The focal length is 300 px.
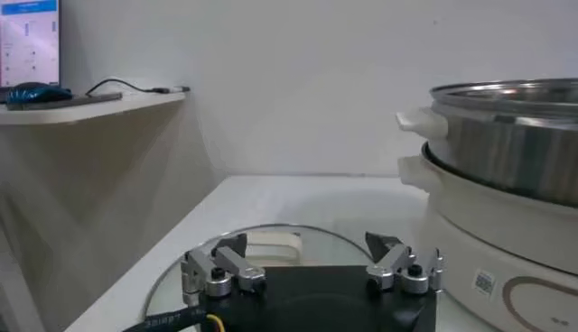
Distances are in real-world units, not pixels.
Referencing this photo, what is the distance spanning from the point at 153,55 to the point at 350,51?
45.5 centimetres

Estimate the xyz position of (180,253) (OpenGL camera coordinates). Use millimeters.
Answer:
(-164, -125, -433)

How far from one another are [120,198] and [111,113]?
412 mm

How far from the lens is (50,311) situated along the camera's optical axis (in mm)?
1041

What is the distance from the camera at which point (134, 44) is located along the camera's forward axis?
69.4 cm

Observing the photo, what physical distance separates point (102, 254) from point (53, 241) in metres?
0.168

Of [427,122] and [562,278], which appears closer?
[562,278]

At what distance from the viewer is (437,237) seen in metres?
0.333

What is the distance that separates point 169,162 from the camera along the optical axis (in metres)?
0.773

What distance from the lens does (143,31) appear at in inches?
26.79

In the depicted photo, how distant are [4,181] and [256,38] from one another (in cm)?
87.5

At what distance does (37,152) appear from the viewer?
826mm

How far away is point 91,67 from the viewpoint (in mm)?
728

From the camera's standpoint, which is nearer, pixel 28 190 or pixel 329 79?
pixel 329 79

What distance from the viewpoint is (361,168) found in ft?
2.295

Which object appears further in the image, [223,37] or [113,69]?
[113,69]

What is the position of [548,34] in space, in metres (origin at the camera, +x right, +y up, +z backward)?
(0.486, 0.254, -0.556)
